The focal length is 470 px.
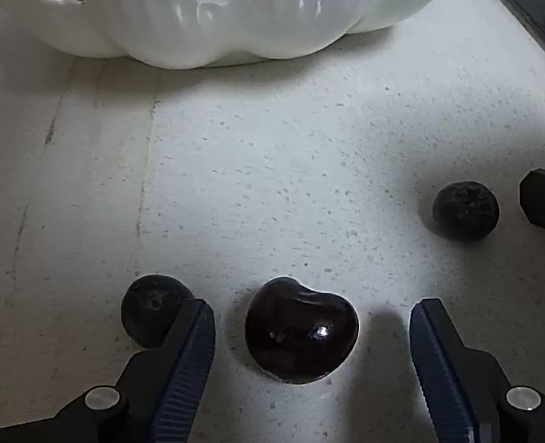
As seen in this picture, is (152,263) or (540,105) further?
(540,105)

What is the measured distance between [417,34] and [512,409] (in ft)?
0.679

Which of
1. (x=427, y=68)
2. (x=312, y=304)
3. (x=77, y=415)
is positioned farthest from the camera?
(x=427, y=68)

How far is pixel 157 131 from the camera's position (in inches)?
7.40

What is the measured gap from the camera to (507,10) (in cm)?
24.2

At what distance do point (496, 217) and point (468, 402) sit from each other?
0.088 metres

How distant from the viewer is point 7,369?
0.129m

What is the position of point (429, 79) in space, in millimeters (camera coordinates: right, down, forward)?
(72, -65, 201)

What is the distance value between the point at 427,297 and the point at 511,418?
73 millimetres

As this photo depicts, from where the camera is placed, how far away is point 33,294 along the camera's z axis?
14.5 cm

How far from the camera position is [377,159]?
174 mm

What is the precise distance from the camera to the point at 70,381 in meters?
0.128

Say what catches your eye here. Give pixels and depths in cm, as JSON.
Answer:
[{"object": "blueberry", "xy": [153, 306], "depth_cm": 12.8}, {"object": "white scalloped bowl", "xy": [241, 29], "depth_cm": 15.4}, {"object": "dark cherry", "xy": [300, 339], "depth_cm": 11.4}]

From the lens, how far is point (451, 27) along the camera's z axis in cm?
22.9

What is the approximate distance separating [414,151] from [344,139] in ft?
0.091

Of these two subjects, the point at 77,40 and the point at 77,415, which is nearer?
the point at 77,415

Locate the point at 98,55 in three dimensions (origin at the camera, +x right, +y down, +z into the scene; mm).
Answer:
(-75, -69, 182)

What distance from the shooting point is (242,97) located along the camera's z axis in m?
0.198
